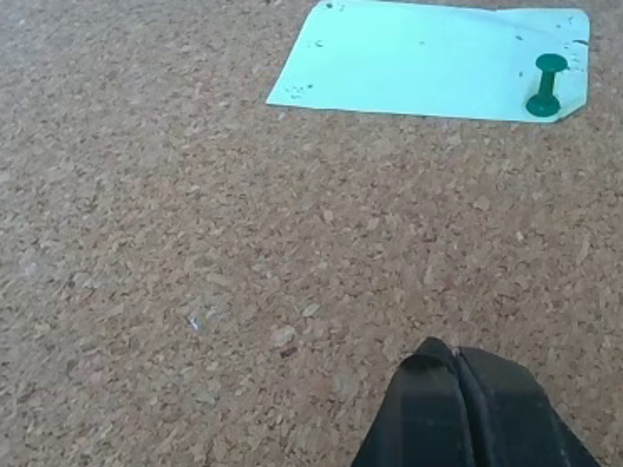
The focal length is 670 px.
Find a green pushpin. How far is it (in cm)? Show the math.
Pixel: (543, 106)
Edge pixels: (541, 117), (551, 54)
Apparent span = √((551 − 541)² + (117 − 54)²) = 64 px
Real span ≈ 1.4 cm
Depth = focal length × real span ÷ apparent span = 670 × 1.4 ÷ 64 = 14.7 cm
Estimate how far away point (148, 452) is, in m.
0.10
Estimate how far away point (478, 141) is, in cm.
14.9
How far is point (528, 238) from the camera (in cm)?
12.9
